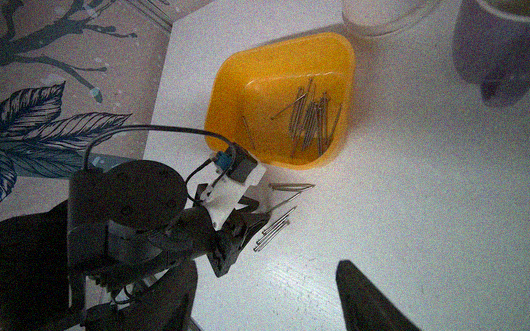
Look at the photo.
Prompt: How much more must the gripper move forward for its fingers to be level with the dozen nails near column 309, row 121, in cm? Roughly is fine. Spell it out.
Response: twenty-three centimetres

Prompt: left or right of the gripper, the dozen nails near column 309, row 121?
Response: right

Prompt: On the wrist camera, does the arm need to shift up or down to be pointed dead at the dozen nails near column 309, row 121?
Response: up

